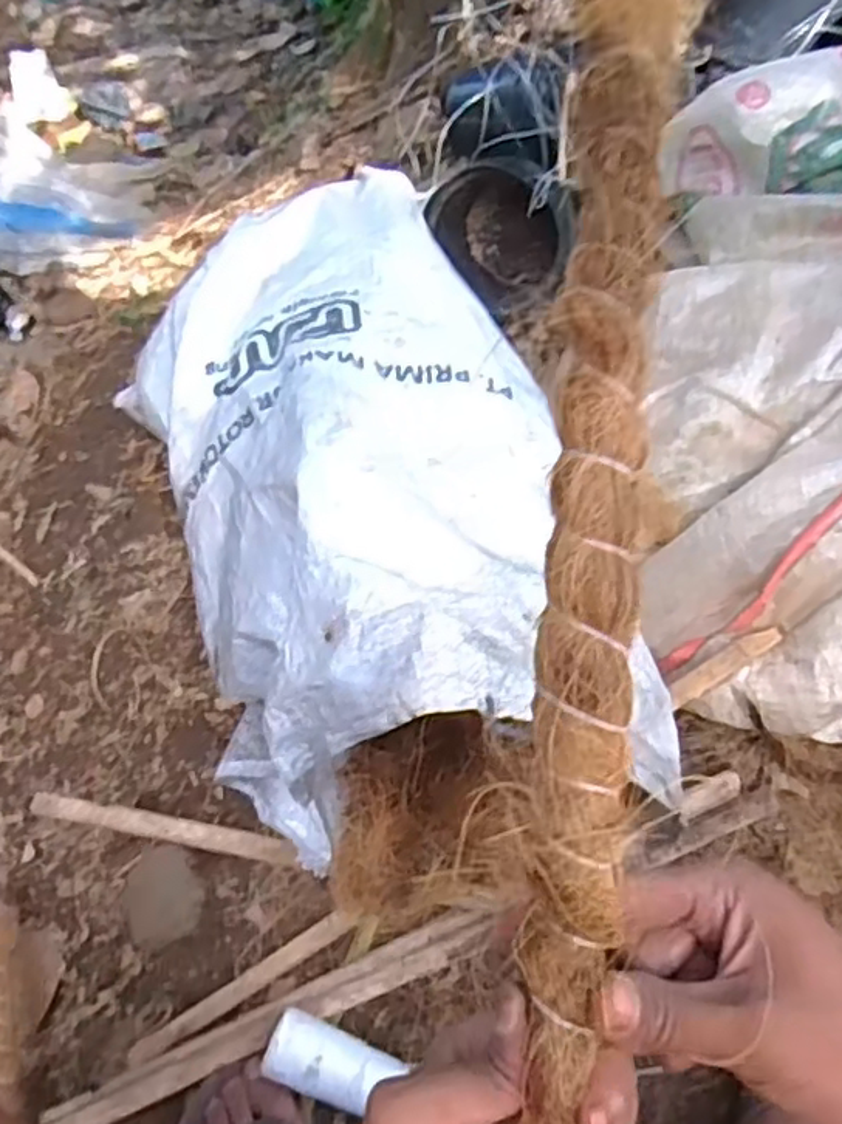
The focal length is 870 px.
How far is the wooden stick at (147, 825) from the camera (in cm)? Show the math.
Edge pixels: (30, 801), (296, 856)
Physical size: about 26.0 cm
Size in pixels = sqrt((296 - 30)^2 + (856 - 801)^2) = 272 px
Distance = focal length * physical size / size in pixels = 870 * 26.0 / 272 = 83.2 cm
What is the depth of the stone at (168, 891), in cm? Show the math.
Edge pixels: (162, 845), (162, 948)
Physical size: about 9.6 cm
Size in pixels = 948 - 845 = 103 px
Distance = focal length * physical size / size in pixels = 870 * 9.6 / 103 = 81.1 cm
